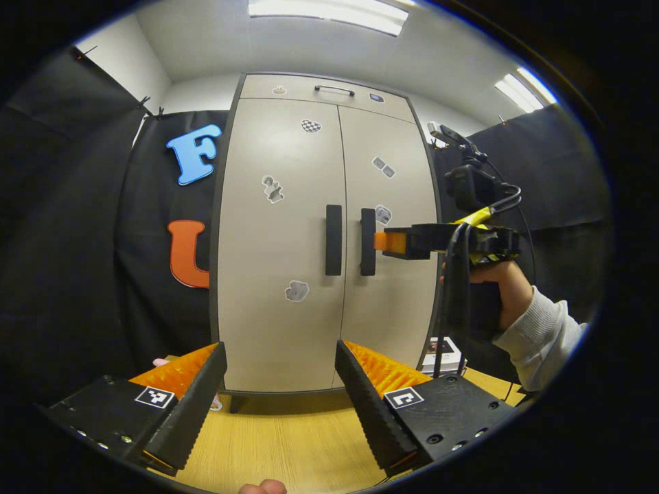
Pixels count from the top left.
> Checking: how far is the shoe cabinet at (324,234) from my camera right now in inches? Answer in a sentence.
Its depth is about 16.8 inches.
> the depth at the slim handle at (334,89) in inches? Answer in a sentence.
It's roughly 17.9 inches from the lens.
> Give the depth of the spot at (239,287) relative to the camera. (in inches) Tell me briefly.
Maybe 14.8 inches.
